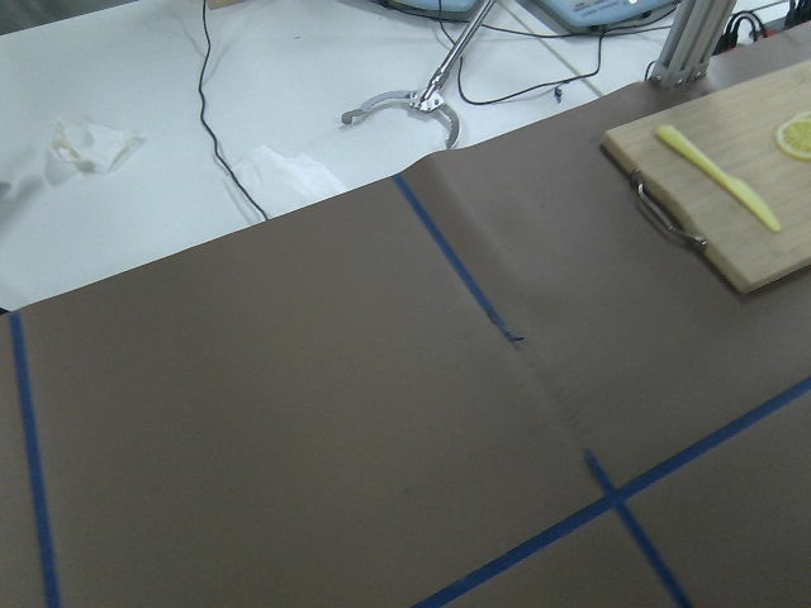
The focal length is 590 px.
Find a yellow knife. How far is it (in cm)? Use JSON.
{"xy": [668, 133], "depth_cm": 66.3}
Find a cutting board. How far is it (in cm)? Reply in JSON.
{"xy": [730, 123], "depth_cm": 68.5}
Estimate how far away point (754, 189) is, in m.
0.627
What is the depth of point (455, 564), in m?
0.437
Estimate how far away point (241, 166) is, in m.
0.801
